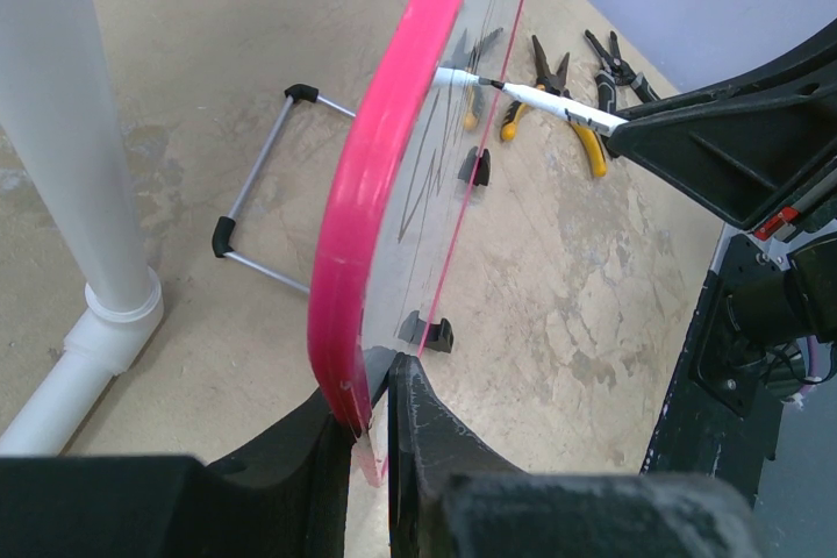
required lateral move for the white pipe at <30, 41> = left
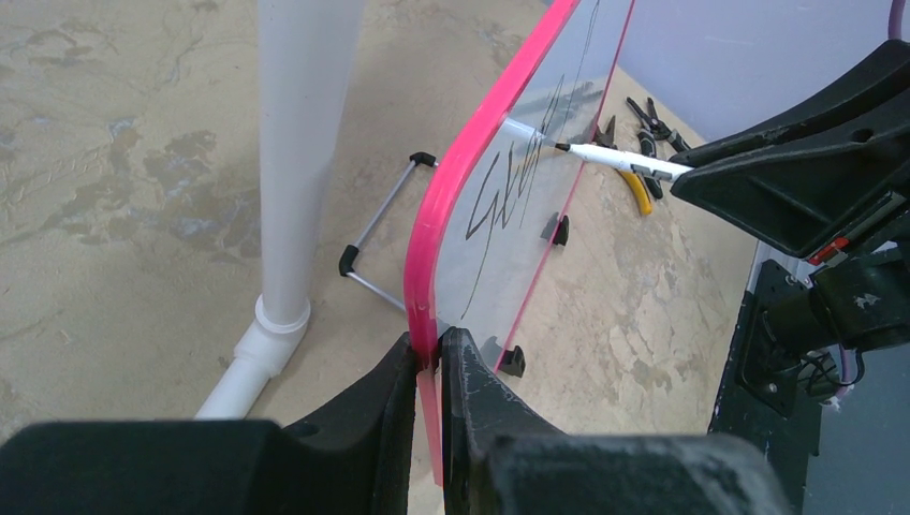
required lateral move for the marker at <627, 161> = right
